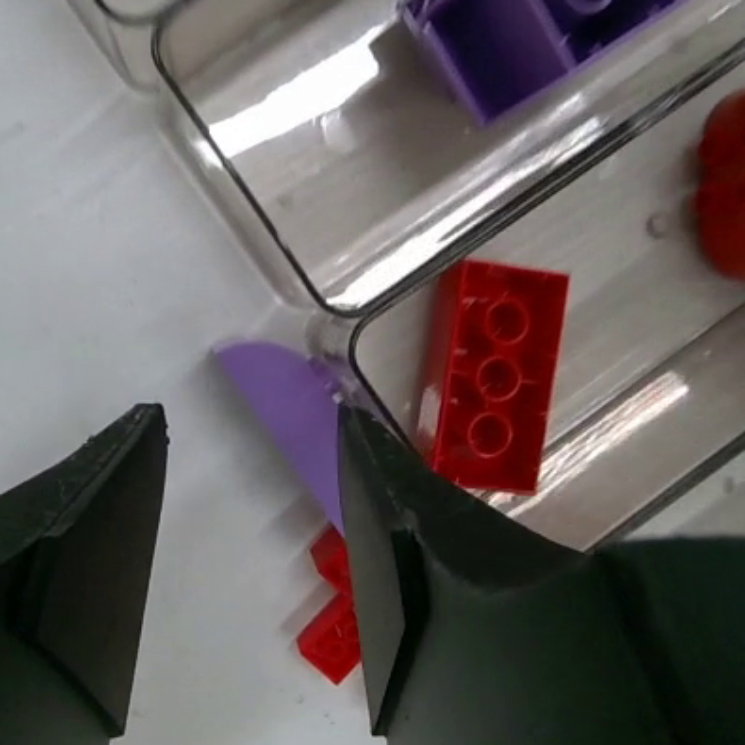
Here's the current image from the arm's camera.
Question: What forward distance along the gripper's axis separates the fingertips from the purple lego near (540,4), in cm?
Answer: 8.0

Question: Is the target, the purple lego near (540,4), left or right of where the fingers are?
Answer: right

